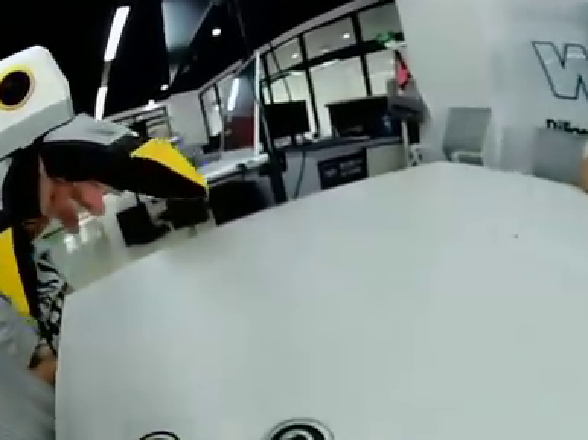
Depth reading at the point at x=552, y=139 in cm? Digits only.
155.0
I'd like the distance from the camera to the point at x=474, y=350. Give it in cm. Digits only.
19.9
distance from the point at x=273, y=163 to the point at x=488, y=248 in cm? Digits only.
55.5
